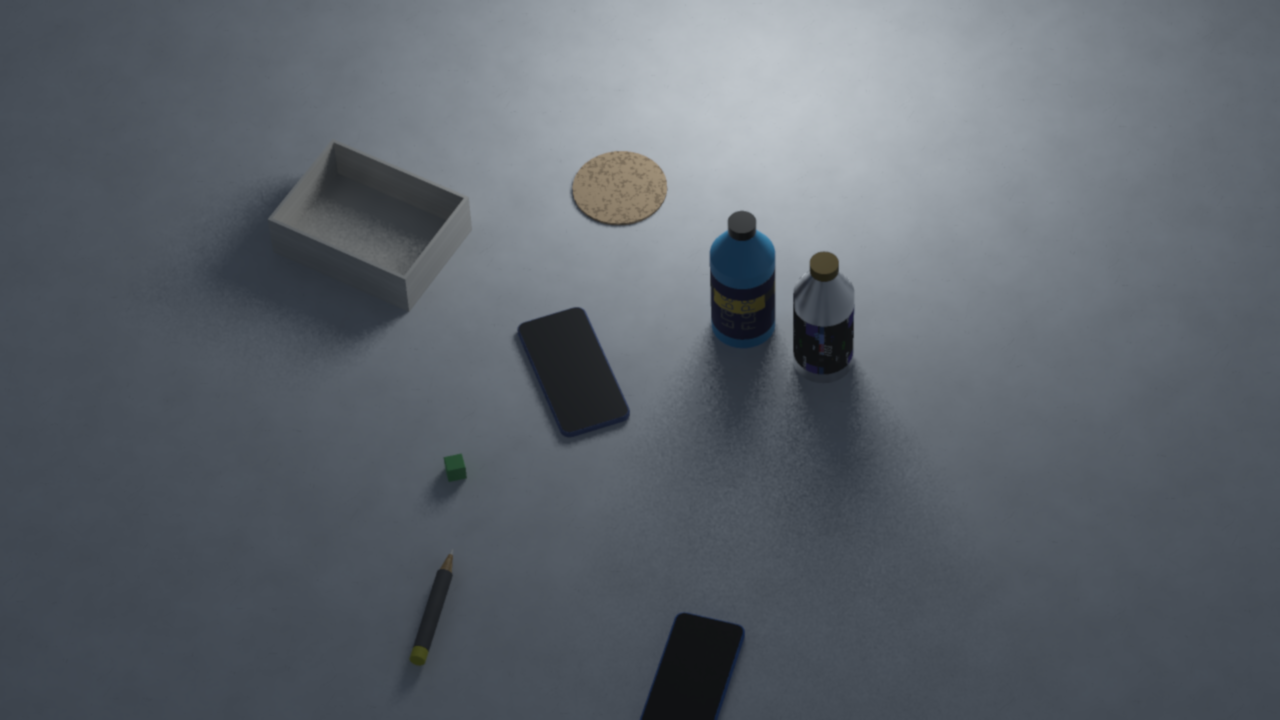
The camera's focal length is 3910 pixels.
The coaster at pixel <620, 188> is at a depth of 426 cm.
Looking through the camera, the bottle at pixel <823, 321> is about 402 cm away.
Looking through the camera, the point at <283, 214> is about 421 cm away.
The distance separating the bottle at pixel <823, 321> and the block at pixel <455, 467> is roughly 41 cm.
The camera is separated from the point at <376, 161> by 423 cm.
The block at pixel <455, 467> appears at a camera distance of 402 cm.
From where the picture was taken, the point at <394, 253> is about 422 cm away.
